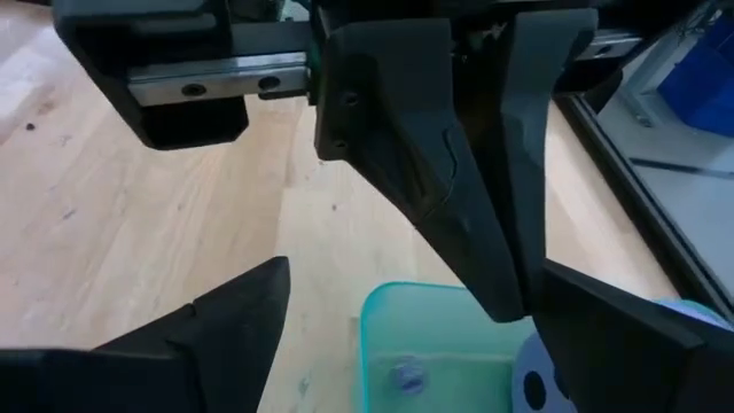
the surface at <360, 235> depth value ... 25cm.
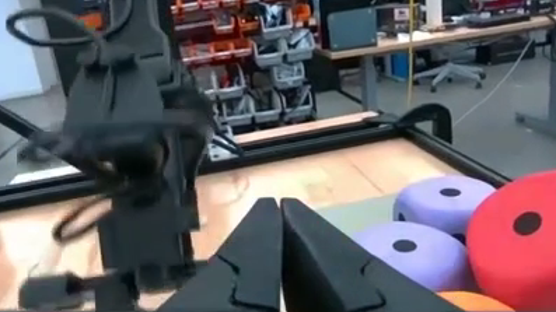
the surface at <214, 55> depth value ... 225cm.
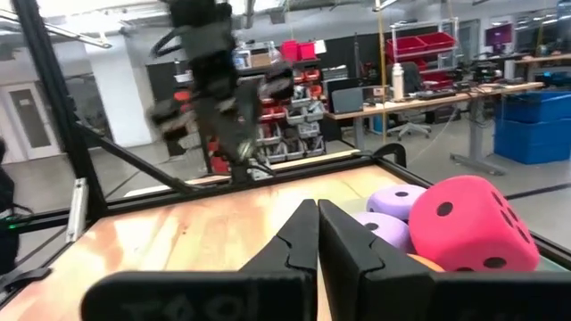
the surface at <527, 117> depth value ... 263cm.
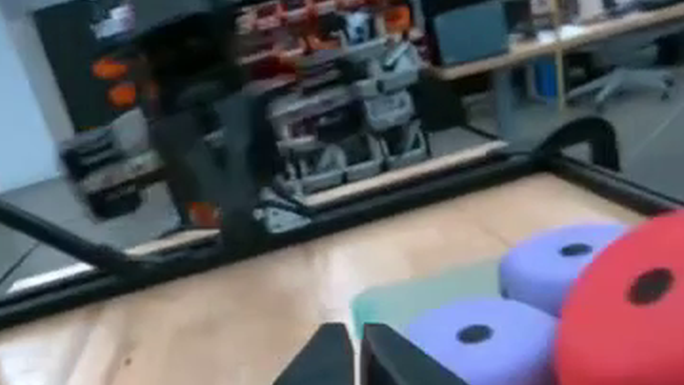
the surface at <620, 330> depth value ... 23cm.
